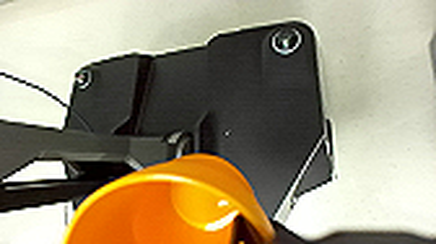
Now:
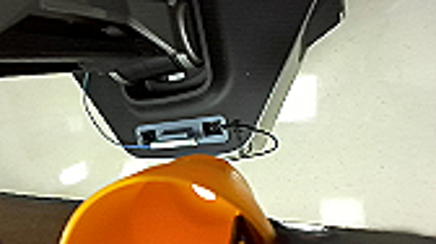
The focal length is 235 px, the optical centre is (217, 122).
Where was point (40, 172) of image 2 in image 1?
out of view
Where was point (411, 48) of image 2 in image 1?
[405, 211]
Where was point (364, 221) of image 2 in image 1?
out of view
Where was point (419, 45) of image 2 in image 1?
[412, 210]
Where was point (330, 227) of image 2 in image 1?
out of view
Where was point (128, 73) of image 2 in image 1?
hidden
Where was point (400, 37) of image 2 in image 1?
[393, 198]
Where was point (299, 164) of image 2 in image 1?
out of view
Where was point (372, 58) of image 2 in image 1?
[366, 212]
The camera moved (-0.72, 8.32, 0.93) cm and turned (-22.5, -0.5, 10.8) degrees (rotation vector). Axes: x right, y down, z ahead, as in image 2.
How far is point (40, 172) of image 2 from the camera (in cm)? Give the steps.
In image 1: out of view, so can't triangulate
Depth by eye ≈ 129.8 cm
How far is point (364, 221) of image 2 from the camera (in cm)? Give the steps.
In image 1: out of view, so can't triangulate
Depth by eye ≈ 75.0 cm
